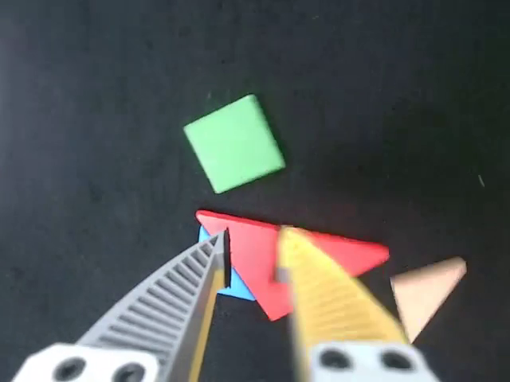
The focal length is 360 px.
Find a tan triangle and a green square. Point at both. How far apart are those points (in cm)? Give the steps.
Tan triangle: at (426, 287), depth ≈ 18.3 cm
Green square: at (233, 143), depth ≈ 16.8 cm
Difference across the image ≈ 12.0 cm
Depth difference = 18.3 − 16.8 = 1.5 cm
Straight-line distance = √(difference across the image² + depth difference²) = √(12.0² + 1.5²) = 12.1 cm
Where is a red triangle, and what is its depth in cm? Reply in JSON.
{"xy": [351, 253], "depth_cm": 17.7}
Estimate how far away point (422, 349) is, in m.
0.192
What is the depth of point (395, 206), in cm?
17.5
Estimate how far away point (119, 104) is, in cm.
17.5
